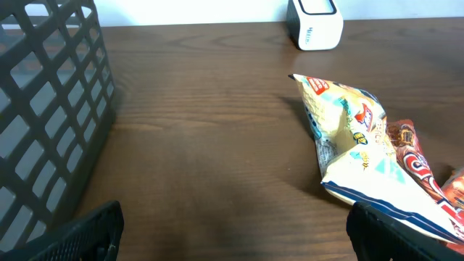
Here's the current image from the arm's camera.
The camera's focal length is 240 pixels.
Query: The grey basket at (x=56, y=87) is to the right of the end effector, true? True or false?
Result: False
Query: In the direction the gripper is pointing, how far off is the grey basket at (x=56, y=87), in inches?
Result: About 4.0 inches
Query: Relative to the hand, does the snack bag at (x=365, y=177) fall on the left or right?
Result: Right
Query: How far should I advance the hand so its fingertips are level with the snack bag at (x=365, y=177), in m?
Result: About 0.078 meters
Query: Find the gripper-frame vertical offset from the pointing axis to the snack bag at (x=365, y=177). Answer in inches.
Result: 1.6 inches down
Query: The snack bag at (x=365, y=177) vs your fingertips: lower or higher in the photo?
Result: Higher
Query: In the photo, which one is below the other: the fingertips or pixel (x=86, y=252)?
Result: Pixel (x=86, y=252)
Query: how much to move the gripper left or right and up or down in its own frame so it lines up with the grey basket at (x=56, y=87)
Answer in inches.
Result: 5.3 inches left, then 0.9 inches up
